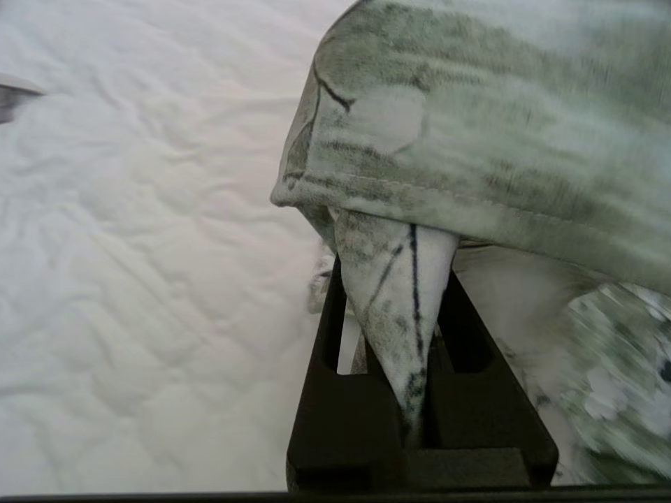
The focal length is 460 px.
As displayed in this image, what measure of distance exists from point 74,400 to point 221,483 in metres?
0.17

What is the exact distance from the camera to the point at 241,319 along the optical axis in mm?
464

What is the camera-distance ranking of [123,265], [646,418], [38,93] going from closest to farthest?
[646,418]
[123,265]
[38,93]

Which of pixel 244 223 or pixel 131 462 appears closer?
pixel 131 462

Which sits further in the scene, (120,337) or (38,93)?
(38,93)

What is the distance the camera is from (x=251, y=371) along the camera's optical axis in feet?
1.45

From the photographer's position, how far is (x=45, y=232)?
53.7 cm

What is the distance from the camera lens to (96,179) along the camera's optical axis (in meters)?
0.56

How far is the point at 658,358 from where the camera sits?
41.5cm

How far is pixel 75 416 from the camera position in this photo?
43.6 cm

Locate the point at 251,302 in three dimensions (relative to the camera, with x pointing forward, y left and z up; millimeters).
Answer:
(472, 87, -53)

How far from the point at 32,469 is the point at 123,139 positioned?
386 mm

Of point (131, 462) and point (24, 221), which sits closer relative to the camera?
point (131, 462)

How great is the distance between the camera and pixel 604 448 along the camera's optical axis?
0.38 metres

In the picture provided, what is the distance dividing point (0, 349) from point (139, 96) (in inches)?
13.85

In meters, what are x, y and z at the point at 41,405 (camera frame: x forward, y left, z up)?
(0.445, 0.291, -0.153)

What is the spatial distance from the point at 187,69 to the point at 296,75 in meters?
0.15

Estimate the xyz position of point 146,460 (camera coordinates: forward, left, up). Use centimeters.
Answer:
(40.2, 17.0, -18.7)

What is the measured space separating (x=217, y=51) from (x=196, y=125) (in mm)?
130

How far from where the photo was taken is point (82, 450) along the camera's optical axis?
423mm

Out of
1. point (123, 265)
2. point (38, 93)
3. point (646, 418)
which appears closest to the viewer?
point (646, 418)

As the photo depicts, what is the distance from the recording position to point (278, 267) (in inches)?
19.26

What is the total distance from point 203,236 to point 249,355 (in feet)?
0.49
